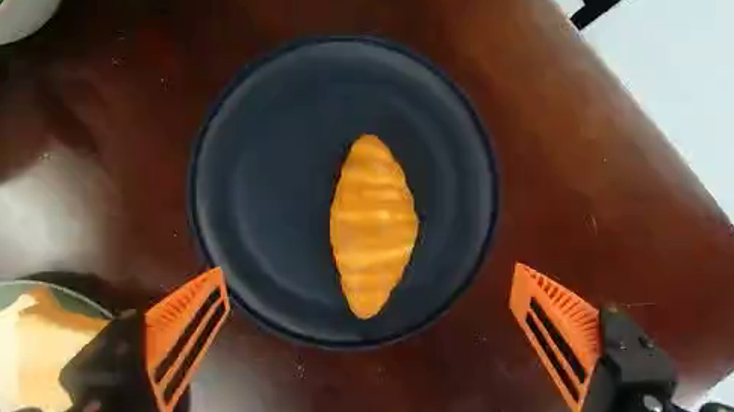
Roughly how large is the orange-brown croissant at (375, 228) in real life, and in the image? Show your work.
Physical size ≈ 14.2 cm
Endpoints: (375, 137), (375, 314)
Size in pixels = 314 − 137 = 177 px
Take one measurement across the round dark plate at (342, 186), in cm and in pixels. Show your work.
Physical size ≈ 25.8 cm
Endpoints: (260, 60), (430, 322)
Size in pixels = √((430 − 260)² + (322 − 60)²) = 312 px
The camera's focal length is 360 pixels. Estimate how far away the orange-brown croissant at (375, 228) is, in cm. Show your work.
Depth = focal length × physical size / size in pixels = 360 × 14.2 / 177 = 28.9 cm
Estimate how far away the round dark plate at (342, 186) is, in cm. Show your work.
Depth = focal length × physical size / size in pixels = 360 × 25.8 / 312 = 29.8 cm
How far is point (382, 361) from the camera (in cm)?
32.4
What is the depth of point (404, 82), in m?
0.292
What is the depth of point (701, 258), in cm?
29.6
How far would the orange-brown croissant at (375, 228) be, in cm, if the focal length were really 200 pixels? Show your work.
Depth = focal length × physical size / size in pixels = 200 × 14.2 / 177 = 16.0 cm
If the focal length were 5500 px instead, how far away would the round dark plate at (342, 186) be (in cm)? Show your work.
Depth = focal length × physical size / size in pixels = 5500 × 25.8 / 312 = 454.8 cm
